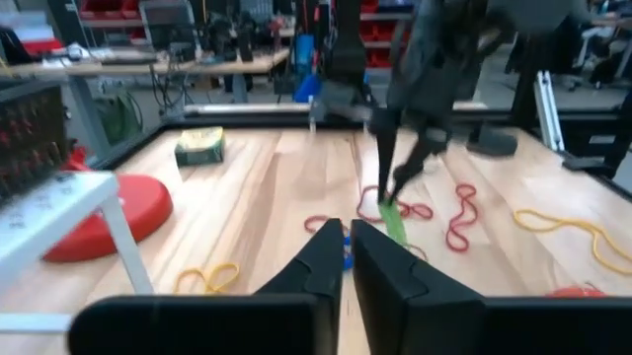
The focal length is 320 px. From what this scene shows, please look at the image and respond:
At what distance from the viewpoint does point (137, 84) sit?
332.3cm

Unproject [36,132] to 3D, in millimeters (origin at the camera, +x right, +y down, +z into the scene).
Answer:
(-154, -26, 172)

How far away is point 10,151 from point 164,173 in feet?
1.157

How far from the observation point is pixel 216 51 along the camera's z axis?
198.7 cm

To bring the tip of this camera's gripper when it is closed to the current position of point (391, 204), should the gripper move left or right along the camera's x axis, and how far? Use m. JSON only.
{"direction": "right", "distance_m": 0.063}

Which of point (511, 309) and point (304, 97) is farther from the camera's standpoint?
point (304, 97)

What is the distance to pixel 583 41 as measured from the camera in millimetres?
3471

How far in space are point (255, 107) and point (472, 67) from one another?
0.597 meters

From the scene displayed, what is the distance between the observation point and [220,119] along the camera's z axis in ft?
2.221

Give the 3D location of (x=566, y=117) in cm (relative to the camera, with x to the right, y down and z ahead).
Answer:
(48.9, -12.4, 62.5)

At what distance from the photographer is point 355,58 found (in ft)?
1.901

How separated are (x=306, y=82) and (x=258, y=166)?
5.561 ft

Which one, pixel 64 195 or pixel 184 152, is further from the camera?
pixel 184 152

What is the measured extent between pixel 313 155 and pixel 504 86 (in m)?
3.783

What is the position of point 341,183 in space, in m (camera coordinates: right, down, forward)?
(0.032, 0.005, 0.454)

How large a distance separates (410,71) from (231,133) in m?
0.447

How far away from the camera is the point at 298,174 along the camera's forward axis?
48.5 centimetres

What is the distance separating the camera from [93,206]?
181mm

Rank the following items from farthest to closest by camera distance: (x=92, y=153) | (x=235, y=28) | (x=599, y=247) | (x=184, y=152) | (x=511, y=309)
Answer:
1. (x=92, y=153)
2. (x=235, y=28)
3. (x=184, y=152)
4. (x=599, y=247)
5. (x=511, y=309)

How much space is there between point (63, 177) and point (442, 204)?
1.234ft

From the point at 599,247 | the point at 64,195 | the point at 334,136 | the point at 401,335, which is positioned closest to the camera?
the point at 401,335

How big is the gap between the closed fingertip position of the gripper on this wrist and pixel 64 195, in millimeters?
164

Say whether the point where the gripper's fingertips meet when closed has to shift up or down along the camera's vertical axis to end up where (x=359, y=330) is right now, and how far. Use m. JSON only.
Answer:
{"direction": "down", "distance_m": 0.099}

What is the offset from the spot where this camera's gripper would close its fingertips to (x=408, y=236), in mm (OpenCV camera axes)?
(88, 42, 240)

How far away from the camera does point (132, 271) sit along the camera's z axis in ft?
0.727

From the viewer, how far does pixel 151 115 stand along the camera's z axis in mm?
3267
